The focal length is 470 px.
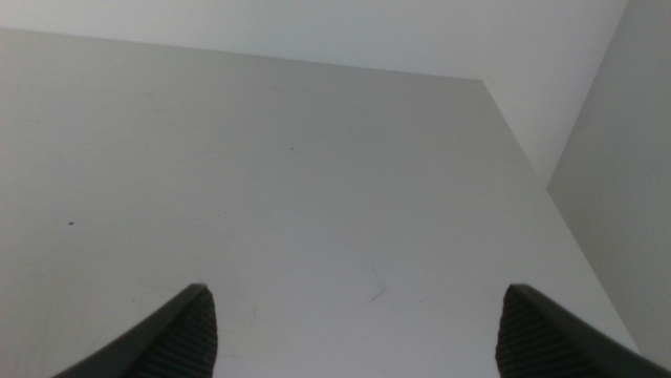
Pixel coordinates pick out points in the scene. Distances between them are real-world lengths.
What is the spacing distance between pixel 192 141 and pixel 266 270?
174mm

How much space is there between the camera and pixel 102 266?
30.1 cm

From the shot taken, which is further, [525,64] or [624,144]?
[525,64]

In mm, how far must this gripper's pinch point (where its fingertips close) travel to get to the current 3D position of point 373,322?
177

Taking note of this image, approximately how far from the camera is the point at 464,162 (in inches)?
17.72

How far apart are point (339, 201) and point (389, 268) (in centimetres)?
7.9

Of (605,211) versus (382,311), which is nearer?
(382,311)

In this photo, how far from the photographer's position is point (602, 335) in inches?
3.53

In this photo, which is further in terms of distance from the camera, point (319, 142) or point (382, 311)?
point (319, 142)

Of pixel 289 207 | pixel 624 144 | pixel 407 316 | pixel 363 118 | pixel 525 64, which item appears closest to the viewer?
pixel 407 316

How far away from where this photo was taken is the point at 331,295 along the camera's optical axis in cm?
30.1

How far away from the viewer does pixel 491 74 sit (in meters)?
0.616

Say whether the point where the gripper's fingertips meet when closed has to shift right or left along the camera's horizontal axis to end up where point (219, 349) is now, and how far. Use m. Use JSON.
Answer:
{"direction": "left", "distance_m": 0.070}

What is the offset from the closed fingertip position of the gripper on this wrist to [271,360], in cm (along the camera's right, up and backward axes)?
(-4.2, -6.2, -14.2)

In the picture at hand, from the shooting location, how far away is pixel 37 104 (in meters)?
0.451

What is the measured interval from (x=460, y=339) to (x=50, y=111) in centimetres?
40.8

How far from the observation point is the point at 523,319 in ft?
0.341

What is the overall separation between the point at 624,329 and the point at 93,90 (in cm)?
50.6

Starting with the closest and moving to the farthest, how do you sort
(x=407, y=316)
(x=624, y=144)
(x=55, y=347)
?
(x=55, y=347)
(x=407, y=316)
(x=624, y=144)

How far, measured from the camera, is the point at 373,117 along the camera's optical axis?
0.507 meters

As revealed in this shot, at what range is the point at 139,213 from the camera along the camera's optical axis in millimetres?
345

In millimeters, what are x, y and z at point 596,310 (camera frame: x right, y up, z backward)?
(172, -80, -315)

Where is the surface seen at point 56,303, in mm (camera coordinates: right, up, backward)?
(-161, -66, -275)

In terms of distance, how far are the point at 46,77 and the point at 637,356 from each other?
22.28 inches

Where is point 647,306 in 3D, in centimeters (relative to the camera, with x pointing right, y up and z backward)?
(32.4, -12.2, -49.4)

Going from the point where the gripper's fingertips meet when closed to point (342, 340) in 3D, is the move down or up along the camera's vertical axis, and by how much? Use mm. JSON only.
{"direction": "down", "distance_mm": 56}

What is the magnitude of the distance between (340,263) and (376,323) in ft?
0.176
